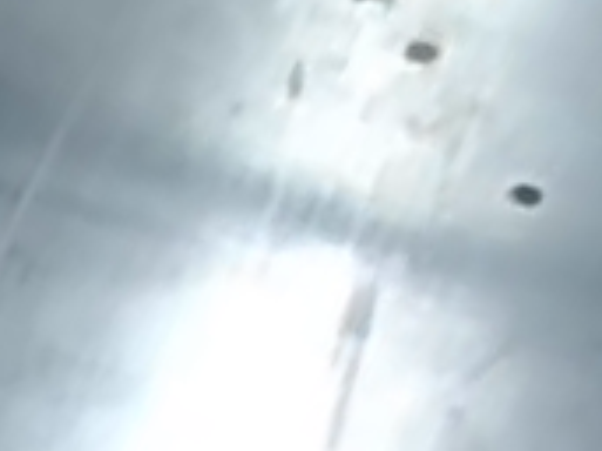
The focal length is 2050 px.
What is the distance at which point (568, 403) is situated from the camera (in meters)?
0.59

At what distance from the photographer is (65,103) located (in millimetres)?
658

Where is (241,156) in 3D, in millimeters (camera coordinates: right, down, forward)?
(-19, -21, 643)

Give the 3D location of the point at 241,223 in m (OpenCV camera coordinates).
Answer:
(-0.018, -0.001, 0.624)

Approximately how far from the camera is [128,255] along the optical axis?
2.021 ft

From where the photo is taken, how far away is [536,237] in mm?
629

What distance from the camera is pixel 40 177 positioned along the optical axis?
0.64 metres

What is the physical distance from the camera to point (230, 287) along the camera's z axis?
2.005 ft

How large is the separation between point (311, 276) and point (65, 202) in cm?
8.2

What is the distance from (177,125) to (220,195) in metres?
0.04

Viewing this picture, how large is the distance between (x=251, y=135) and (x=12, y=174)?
78 millimetres

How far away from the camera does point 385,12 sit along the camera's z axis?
0.71 m

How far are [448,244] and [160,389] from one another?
10.0cm

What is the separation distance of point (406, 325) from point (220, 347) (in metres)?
0.06

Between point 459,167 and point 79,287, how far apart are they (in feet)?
0.42

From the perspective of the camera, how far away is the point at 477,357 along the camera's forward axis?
594 mm

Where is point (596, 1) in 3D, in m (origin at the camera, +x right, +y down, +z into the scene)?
(0.103, -0.078, 0.722)

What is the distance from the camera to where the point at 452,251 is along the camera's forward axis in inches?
24.30
